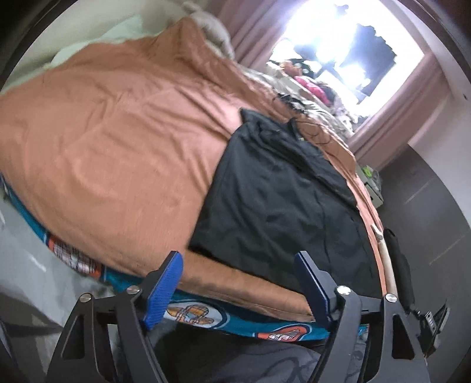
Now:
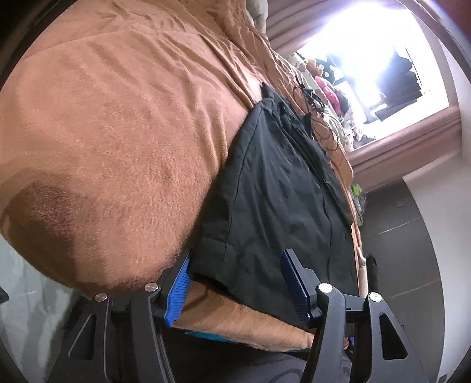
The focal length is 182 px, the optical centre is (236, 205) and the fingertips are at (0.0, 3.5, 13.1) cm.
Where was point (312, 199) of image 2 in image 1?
[294, 193]
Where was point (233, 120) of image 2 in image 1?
[213, 156]
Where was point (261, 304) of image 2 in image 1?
[248, 266]
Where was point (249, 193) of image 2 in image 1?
[227, 201]
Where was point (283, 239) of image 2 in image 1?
[260, 226]
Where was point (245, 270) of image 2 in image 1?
[230, 247]
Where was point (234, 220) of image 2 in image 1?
[213, 219]
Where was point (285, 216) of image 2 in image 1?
[263, 211]
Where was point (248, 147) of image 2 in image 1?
[224, 172]
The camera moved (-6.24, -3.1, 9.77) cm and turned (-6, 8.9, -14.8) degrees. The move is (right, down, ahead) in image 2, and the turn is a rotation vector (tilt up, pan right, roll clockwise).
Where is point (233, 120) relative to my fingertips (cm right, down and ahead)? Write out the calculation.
Same point in image 1: (213, 156)
Lens distortion: small
Without the rotation = (213, 156) rotated by (6, -8.9, 14.8) degrees = (199, 125)
Disparity in x = 199 - 233 = -34 px
Pixels from centre = 199 - 236 = -37 px
Depth = (focal length * move right - pixels from centre * move ahead) / disparity = (182 * (-6.24) - (-37) * 9.77) / (-34) = (-1135.68 - (-361.49)) / (-34) = -774.19 / (-34) = 22.8 cm
Right of the camera ~ -0.4 cm
Down from the camera ~ -11.4 cm
Offset = (right, down, depth) - fingertips = (-0.4, -11.4, 22.8) - (0.0, 3.5, 13.1) = (-0.4, -14.9, 9.7) cm
Would the fingertips close on that exact spot? no
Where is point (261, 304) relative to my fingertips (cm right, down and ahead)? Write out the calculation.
Same point in image 1: (248, 266)
Lens distortion: too large to triangulate
Depth ~ 14.2 cm
Right of the camera ~ 2.2 cm
Down from the camera ~ 8.7 cm
Offset = (right, down, depth) - fingertips = (2.2, 8.7, 14.2) - (0.0, 3.5, 13.1) = (2.2, 5.2, 1.1) cm
Would the fingertips close on that exact spot? no
